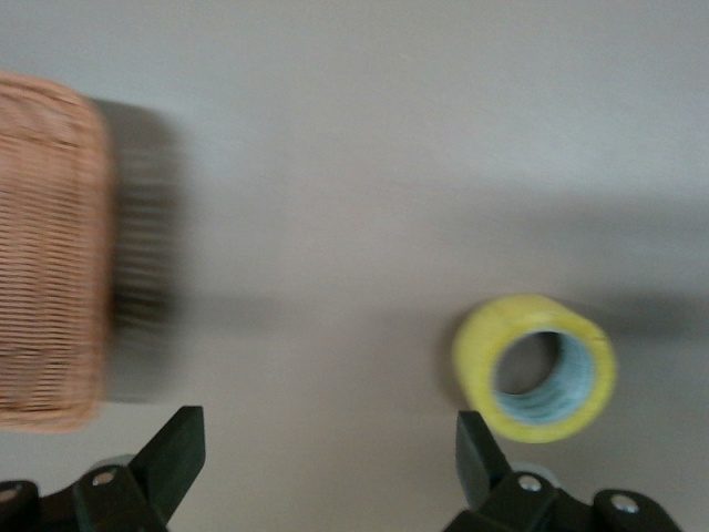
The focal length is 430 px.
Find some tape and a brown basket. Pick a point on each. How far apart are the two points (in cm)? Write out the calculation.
Tape: at (567, 401), depth ≈ 33.1 cm
Brown basket: at (55, 163), depth ≈ 32.9 cm
Offset in the image plane ≈ 43.7 cm
Depth offset = 33.1 - 32.9 = 0.2 cm
Straight-line distance = √(offset in the image plane² + depth offset²) = √(43.7² + 0.2²) = 43.7 cm
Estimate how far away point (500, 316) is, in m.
0.324
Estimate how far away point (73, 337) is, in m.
0.356
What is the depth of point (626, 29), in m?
0.316
